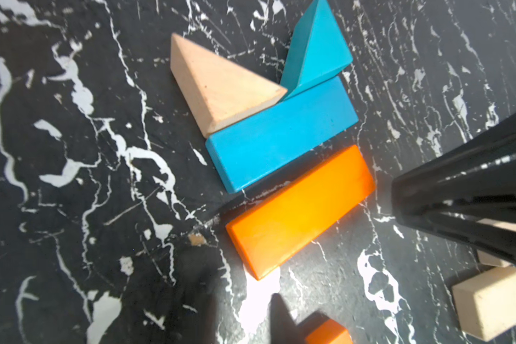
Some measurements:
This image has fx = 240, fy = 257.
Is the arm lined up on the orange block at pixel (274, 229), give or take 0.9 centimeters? No
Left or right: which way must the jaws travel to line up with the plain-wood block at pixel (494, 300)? right
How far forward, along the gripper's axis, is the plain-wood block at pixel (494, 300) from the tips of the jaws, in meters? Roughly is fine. 0.04
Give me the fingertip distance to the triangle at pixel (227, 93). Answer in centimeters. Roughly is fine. 8
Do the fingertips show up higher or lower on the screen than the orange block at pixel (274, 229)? Lower
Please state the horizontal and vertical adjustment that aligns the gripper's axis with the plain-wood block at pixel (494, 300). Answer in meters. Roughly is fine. right: 0.17, down: 0.05
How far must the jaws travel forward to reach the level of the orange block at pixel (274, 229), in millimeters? 23
